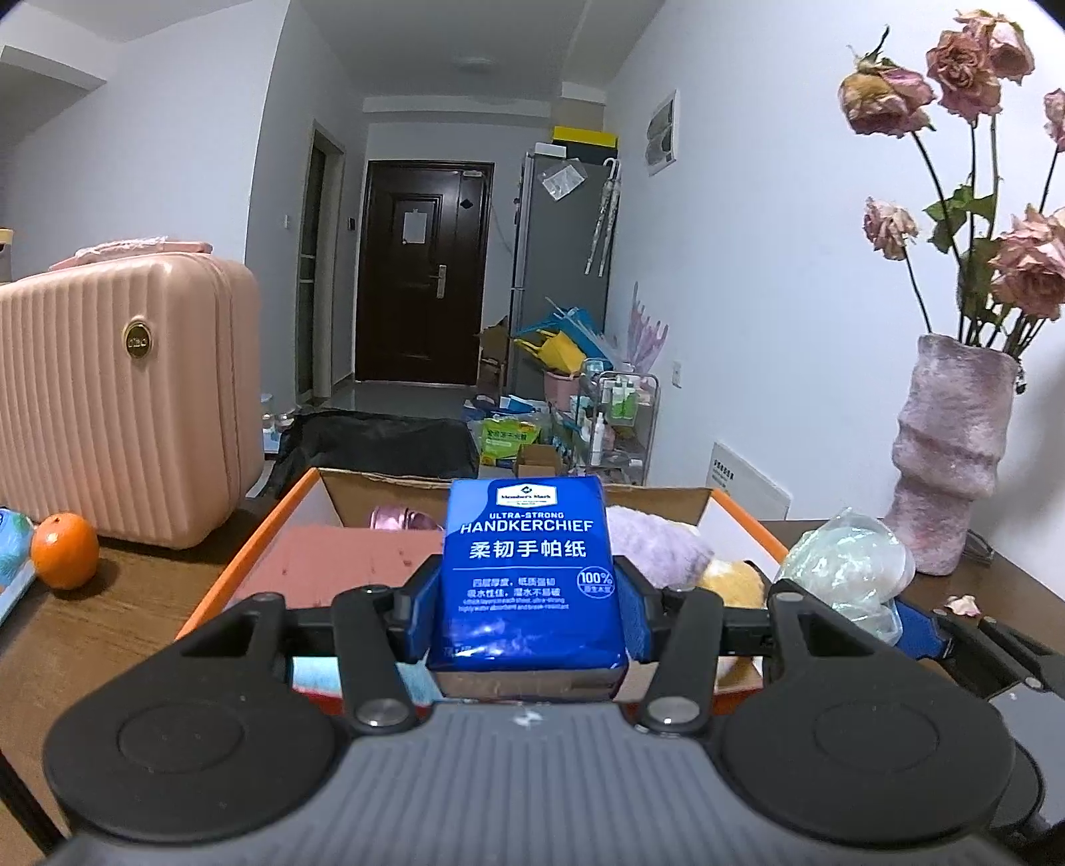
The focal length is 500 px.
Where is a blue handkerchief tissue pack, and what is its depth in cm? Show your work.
Location: (530, 573)
Edges: (440, 576), (612, 572)
Apparent size = √((612 - 440)² + (576 - 572)²) = 172 px
True size ≈ 4.9 cm
Depth = focal length · true size / apparent size = 500 · 4.9 / 172 = 14.2 cm
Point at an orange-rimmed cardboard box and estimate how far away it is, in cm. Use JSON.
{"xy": [267, 533], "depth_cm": 26.5}
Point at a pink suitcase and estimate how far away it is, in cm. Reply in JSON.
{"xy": [127, 394], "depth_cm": 27.7}
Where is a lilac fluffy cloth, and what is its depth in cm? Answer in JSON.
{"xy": [656, 547], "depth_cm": 23.4}
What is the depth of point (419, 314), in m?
4.531
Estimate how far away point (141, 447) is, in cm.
29.1
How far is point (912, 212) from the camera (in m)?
0.603
